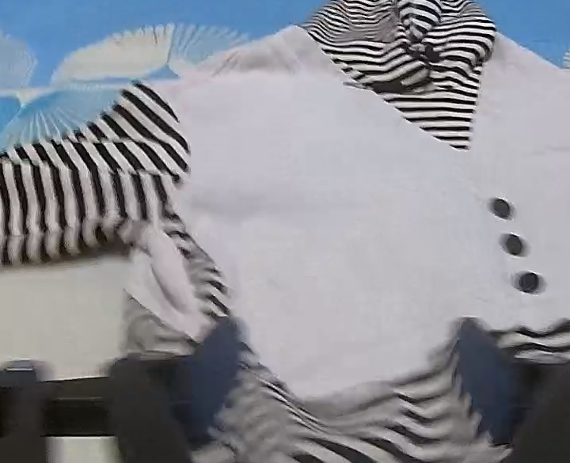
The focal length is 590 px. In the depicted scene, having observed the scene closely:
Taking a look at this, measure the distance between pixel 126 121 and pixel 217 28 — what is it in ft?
0.79

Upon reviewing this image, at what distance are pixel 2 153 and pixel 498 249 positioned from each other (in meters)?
0.42

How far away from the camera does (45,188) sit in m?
0.43

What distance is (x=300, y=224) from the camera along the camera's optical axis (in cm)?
41.7

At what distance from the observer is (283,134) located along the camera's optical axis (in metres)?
0.50

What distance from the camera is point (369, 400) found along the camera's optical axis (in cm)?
30.5

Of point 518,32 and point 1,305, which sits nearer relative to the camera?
point 1,305

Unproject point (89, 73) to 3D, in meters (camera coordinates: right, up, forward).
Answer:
(-0.217, 0.169, 0.603)

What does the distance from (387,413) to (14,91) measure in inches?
19.89

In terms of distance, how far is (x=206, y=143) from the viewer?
48.7 centimetres

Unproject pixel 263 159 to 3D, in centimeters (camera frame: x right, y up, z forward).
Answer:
(-1.8, 5.8, 47.4)

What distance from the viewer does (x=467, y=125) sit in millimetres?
511

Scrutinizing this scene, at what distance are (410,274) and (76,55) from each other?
1.568 ft

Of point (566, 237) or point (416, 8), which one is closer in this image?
point (566, 237)

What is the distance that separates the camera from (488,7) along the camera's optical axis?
2.516 ft

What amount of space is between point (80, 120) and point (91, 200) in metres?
0.14

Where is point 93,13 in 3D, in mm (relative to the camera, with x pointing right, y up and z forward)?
(-269, 292, 736)

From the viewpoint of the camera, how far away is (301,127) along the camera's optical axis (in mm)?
507

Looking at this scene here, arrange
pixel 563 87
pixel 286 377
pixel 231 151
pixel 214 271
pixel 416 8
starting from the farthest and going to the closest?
pixel 416 8
pixel 563 87
pixel 231 151
pixel 214 271
pixel 286 377

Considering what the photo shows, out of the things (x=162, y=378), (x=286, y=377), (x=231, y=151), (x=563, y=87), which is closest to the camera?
(x=162, y=378)

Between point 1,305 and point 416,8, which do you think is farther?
point 416,8

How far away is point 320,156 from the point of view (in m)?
0.48

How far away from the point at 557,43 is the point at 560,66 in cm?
7.5
